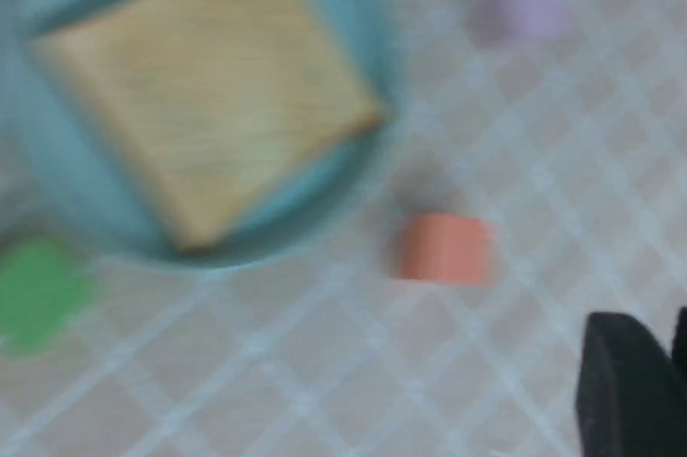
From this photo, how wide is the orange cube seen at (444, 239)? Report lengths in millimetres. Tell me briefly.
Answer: My estimate is 47 mm.
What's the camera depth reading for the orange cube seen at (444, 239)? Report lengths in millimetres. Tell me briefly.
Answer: Somewhere near 357 mm.
